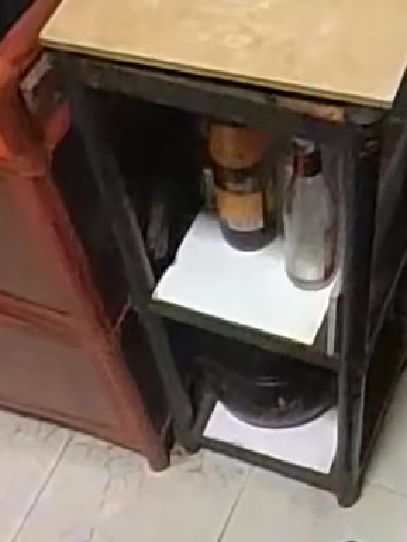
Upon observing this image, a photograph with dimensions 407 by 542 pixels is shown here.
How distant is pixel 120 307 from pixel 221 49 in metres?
0.411

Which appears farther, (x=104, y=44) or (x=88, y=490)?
(x=88, y=490)

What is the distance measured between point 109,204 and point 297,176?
0.222 m

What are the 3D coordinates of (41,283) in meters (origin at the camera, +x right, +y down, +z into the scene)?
(-0.191, 0.017, 1.051)

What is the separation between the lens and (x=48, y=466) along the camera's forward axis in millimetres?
1362

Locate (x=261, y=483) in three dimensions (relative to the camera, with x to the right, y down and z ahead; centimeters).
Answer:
(9.0, 33.4, 133.3)

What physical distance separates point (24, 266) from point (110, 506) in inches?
17.66

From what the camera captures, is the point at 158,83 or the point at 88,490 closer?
the point at 158,83

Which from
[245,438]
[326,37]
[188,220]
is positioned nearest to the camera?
[326,37]

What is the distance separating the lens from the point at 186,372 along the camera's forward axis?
1.193m

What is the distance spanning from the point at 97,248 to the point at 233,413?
0.381 m

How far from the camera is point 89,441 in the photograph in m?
1.378

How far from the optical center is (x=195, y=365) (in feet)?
3.881

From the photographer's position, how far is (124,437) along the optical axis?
132.8 cm

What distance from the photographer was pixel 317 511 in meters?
1.282

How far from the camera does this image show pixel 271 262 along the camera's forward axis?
3.350ft

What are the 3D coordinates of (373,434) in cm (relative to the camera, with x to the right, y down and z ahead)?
(26.6, 25.5, 131.8)

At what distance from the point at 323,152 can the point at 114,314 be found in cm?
35.9

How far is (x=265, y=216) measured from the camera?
98.8cm

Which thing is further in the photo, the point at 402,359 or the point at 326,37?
the point at 402,359

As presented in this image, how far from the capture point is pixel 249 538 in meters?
1.252

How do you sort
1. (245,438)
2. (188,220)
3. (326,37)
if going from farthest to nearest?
(245,438)
(188,220)
(326,37)

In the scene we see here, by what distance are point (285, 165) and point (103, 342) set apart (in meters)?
0.358
